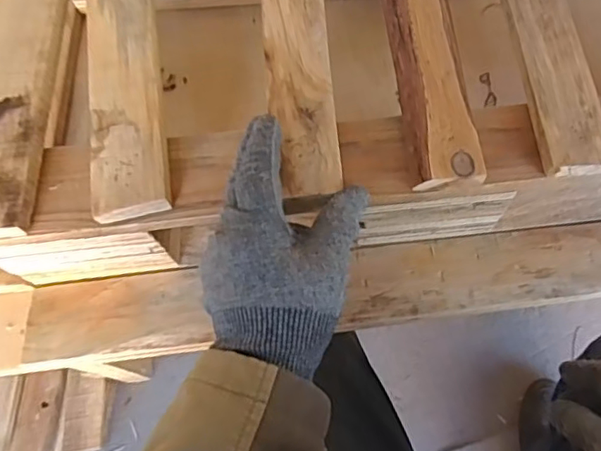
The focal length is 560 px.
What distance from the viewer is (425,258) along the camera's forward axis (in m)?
0.48

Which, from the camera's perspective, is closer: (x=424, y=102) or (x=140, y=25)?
(x=424, y=102)

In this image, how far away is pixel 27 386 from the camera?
41.02 inches

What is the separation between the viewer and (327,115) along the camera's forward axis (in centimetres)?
39.5

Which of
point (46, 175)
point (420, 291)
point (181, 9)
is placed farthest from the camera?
point (181, 9)

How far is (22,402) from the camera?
1.04m

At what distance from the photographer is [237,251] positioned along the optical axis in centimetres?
34.0

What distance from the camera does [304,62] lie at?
41.0cm

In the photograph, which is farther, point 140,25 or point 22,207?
point 140,25

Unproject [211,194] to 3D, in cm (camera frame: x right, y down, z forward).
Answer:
(-6.0, -2.3, 40.1)

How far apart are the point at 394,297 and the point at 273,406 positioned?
0.578 feet

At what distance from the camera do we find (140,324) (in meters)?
0.48

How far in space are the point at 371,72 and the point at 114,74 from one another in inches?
10.08

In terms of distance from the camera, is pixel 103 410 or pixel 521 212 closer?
pixel 521 212

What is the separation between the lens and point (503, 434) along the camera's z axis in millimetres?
1003

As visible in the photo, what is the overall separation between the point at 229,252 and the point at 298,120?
4.32 inches

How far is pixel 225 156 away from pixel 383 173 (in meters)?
0.11

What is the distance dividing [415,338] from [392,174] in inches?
28.69

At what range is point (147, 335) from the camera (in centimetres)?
47.6

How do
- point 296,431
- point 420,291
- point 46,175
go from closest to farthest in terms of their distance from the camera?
1. point 296,431
2. point 46,175
3. point 420,291

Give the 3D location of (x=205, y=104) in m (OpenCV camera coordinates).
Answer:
(-0.093, -0.123, 0.567)

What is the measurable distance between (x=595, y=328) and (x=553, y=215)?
692mm

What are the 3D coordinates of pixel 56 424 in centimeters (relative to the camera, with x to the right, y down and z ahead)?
(-38.8, 31.3, 102.7)
